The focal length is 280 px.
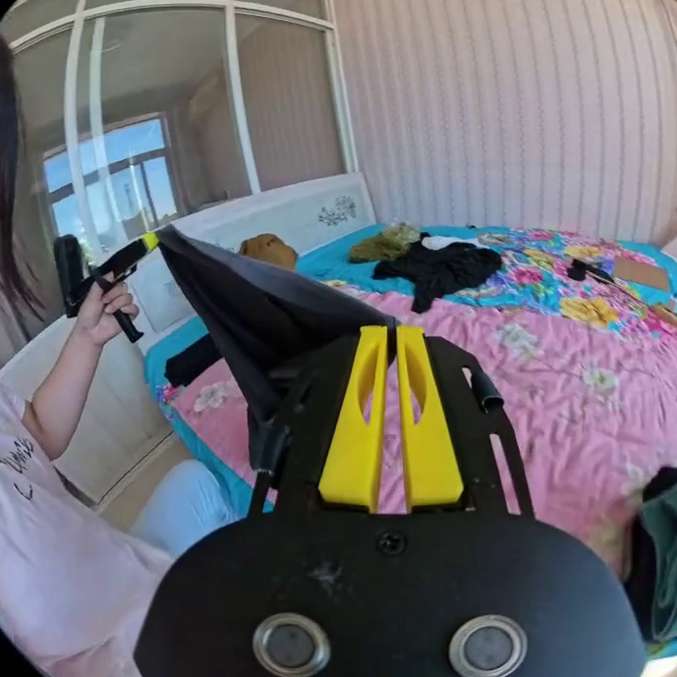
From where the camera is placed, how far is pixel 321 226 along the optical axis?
1.704m

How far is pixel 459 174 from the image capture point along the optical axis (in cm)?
145.7

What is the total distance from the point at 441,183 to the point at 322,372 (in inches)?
75.82

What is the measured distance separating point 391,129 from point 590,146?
4.222 ft

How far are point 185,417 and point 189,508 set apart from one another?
0.324 m

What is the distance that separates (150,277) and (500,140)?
6.472 ft

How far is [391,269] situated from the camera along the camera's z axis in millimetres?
1145

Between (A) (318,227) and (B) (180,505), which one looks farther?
(A) (318,227)

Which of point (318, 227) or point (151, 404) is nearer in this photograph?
point (151, 404)

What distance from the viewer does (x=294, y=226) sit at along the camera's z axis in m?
1.566

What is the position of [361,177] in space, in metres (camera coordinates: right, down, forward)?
(0.131, -1.213, 1.871)

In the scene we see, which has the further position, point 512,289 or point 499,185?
point 499,185

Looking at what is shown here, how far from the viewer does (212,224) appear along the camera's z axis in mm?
1241

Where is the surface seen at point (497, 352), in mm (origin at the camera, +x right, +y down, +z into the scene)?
(393, 37, 607)

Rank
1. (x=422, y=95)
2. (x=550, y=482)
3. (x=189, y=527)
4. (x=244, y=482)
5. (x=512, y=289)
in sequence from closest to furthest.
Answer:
(x=550, y=482), (x=189, y=527), (x=244, y=482), (x=512, y=289), (x=422, y=95)

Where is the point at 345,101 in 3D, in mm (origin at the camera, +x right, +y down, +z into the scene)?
(-35, -1728, 1589)

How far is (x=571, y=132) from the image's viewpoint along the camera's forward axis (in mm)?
854

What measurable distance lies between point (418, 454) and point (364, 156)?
2226 mm

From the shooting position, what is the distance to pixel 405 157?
1.619 meters

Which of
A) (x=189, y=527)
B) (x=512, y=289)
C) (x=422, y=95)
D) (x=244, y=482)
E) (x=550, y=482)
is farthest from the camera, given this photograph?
(x=422, y=95)

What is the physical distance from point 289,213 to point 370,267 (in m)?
0.634

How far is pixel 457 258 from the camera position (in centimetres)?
105.1

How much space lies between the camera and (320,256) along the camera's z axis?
159.4cm
